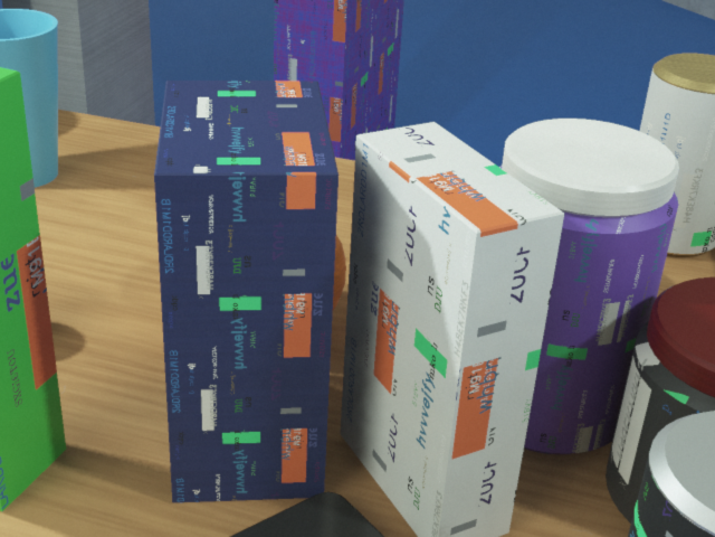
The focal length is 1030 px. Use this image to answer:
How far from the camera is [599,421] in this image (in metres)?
0.504

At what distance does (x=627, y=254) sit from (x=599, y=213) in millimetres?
24

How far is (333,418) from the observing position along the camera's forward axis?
532 mm

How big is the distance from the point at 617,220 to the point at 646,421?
8.7 cm

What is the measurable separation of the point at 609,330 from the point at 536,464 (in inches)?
3.22

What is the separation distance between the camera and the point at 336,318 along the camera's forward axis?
2.011 feet

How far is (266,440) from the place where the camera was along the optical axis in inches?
18.10

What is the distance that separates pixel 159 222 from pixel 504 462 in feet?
0.584

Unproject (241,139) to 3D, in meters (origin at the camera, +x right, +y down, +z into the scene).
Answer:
(-0.047, -0.053, 0.418)

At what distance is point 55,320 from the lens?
0.596 meters

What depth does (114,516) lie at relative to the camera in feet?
1.525

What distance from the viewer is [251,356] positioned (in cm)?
43.5

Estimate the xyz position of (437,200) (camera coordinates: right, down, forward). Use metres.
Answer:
(0.030, -0.025, 0.389)

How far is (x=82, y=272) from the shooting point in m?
0.643

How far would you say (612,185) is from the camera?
0.442 meters

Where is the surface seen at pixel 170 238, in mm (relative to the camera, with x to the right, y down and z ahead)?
(-73, -12, 402)
